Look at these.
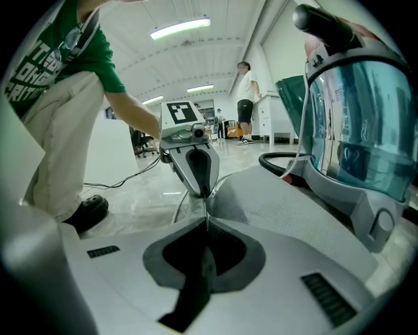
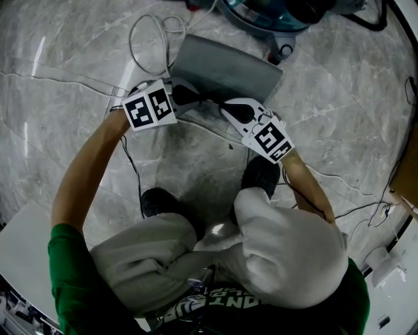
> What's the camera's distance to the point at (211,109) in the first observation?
4725 millimetres
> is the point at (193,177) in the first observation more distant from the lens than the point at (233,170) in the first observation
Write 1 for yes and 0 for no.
0
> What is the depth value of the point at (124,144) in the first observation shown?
905 millimetres
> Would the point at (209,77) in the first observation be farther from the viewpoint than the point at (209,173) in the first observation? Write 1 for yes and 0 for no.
1
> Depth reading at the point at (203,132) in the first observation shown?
195 millimetres
